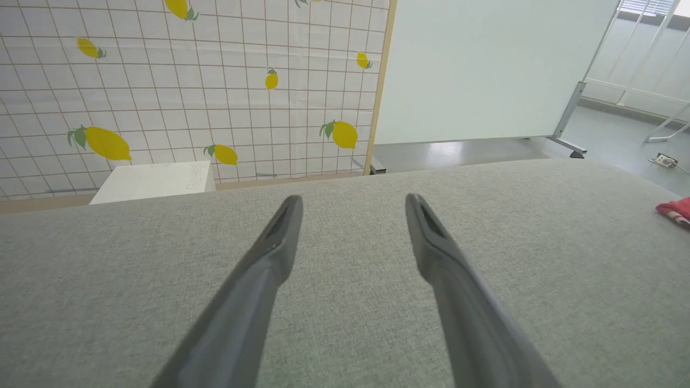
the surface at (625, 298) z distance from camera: 175 mm
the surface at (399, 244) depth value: 204 mm
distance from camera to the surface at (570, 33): 1044 mm
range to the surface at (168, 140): 653 mm
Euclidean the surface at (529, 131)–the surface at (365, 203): 1412 mm
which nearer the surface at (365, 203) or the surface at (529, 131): the surface at (365, 203)
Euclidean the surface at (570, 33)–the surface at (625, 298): 1346 mm
